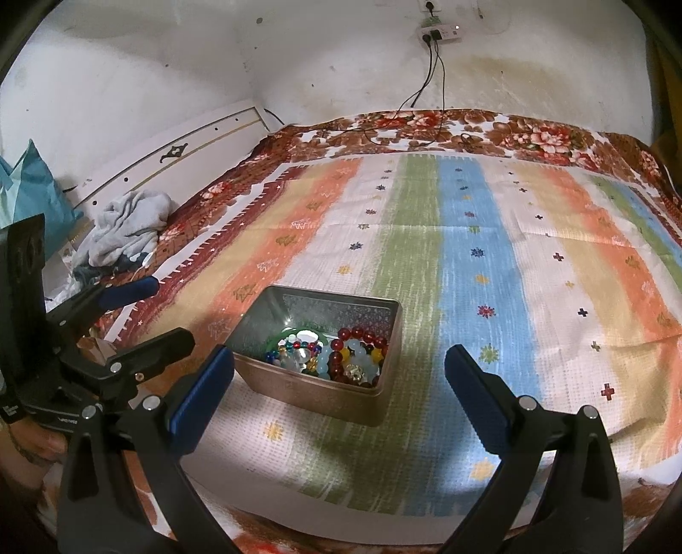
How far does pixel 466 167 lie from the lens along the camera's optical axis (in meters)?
0.59

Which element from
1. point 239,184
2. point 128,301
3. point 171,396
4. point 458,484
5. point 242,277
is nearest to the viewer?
point 171,396

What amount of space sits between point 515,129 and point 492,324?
89.8cm

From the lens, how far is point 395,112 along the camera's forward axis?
0.98 meters

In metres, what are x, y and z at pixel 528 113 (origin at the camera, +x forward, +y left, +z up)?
(0.737, -0.803, 0.692)

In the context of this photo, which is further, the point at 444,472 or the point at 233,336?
the point at 233,336

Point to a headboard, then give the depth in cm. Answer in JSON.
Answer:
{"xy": [170, 157], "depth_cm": 78.1}

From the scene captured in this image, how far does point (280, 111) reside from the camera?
1.18 metres

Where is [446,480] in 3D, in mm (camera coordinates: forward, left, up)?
(149, -84, -164)

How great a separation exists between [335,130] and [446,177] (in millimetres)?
660

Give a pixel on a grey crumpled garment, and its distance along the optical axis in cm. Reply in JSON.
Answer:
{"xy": [124, 226], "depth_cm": 50.8}

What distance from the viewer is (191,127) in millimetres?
847

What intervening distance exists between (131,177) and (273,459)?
0.97 meters

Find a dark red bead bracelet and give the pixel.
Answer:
(362, 335)

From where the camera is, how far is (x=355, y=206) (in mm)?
519

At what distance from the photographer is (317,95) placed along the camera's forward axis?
41.84 inches

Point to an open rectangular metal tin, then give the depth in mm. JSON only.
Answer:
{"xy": [315, 395], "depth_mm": 190}

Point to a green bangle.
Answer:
(293, 330)

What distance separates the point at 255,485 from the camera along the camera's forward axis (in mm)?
169

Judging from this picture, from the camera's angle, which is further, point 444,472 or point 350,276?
point 350,276

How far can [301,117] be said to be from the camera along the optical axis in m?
1.17

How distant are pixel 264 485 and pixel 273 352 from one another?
145mm
